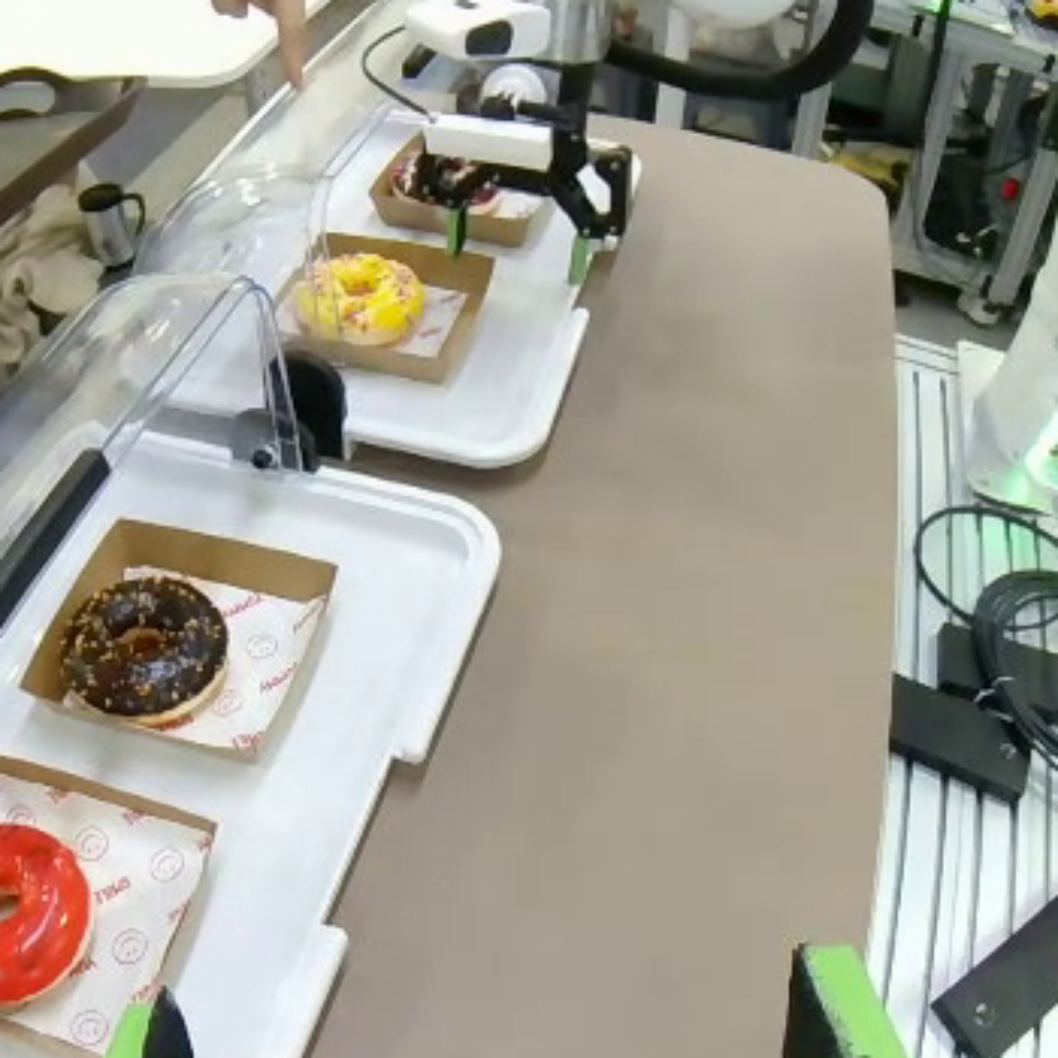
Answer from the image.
If something struck the red donut at pixel (1, 905) on its left as seen in the photo, would the red donut at pixel (1, 905) move toward the middle or the edge of the frame?

the middle

After a horizontal flip (left swapped with right), which half of the image would the red donut at pixel (1, 905) be in, left or right?

right

A laser rangefinder at the camera fires one pulse that strikes both the yellow donut at pixel (355, 297) and the red donut at pixel (1, 905). Does the reflection off the yellow donut at pixel (355, 297) come back later?

yes

If the cardboard box at pixel (134, 548) were pushed to the right in the image, would it end up nearer the photo's centre?

yes

Which appears later when sweeping across the photo from left to right, the chocolate donut at pixel (146, 639) or the yellow donut at pixel (355, 297)?

the yellow donut

